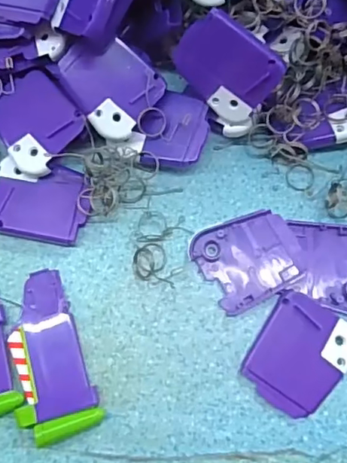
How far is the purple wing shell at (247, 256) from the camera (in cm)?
32.2
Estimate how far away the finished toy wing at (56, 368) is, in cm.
29.9
